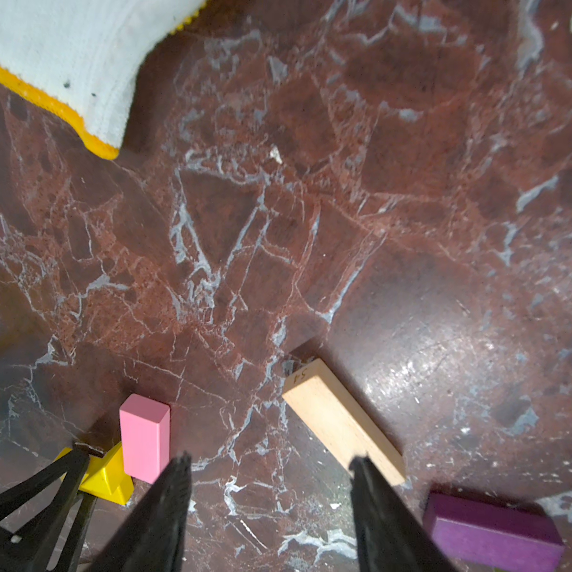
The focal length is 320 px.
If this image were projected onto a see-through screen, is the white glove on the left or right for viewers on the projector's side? left
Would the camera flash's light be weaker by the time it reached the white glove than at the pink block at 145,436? no
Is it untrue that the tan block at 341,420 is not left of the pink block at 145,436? no
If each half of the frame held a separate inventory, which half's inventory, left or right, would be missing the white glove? right
